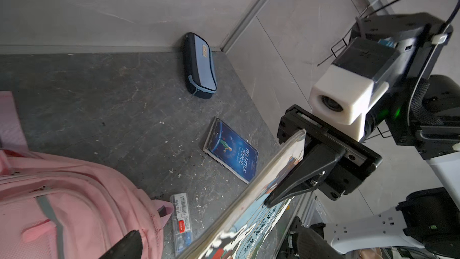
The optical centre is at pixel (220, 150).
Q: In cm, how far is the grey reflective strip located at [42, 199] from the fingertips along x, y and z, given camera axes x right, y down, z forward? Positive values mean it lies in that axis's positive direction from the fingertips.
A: -23.4, 1.7, 12.8
